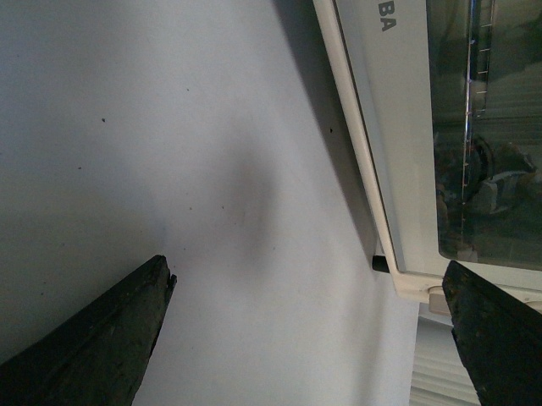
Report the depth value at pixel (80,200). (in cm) 8.5 cm.
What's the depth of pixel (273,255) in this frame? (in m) 0.177 m.
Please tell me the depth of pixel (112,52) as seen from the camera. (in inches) 3.6 in.
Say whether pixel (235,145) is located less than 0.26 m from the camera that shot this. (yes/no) Yes.
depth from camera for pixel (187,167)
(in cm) 11.6 cm.
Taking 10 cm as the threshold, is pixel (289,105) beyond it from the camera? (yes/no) Yes.
